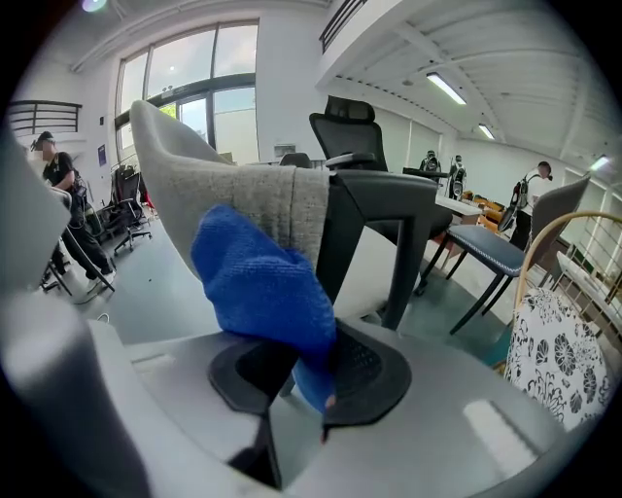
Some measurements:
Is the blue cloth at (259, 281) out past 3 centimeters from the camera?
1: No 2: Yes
2
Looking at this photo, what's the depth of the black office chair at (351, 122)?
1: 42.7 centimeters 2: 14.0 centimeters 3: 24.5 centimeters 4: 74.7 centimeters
4
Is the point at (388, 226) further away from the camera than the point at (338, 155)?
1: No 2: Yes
1
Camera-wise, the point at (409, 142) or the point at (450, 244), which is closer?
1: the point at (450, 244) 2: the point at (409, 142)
1
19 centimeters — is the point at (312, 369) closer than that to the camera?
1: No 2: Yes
2
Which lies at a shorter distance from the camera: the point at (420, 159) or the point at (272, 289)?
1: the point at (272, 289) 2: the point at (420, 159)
1
